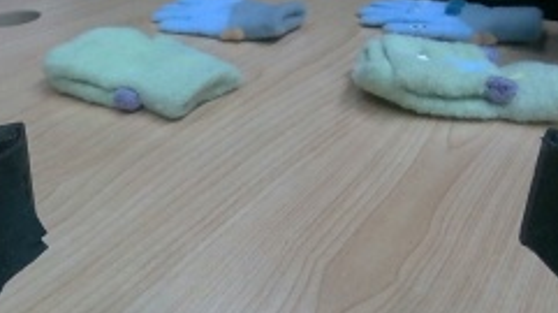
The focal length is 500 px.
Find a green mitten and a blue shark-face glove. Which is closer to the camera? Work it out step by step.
Green mitten: pixel (128, 70), depth ≈ 29.6 cm
Blue shark-face glove: pixel (218, 17), depth ≈ 40.7 cm
Comparison: 29.6 < 40.7
Closer: green mitten
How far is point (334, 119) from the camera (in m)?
0.275
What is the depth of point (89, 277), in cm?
18.0
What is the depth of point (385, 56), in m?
0.291
